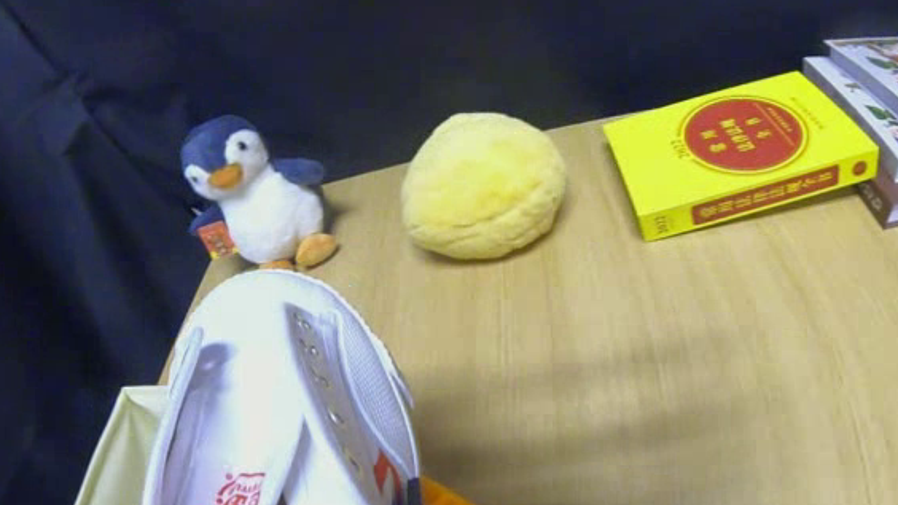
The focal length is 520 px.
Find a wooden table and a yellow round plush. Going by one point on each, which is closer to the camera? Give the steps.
Wooden table: pixel (787, 408), depth ≈ 28.5 cm
Yellow round plush: pixel (484, 185), depth ≈ 44.0 cm
Compare the depths: 28.5 < 44.0
Closer to the camera: wooden table
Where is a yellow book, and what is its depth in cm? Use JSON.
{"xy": [737, 150], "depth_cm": 40.9}
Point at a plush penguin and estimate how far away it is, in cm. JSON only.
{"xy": [260, 193], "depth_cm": 55.4}
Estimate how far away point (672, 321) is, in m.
0.382
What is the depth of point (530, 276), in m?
0.474
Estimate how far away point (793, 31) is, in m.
0.460
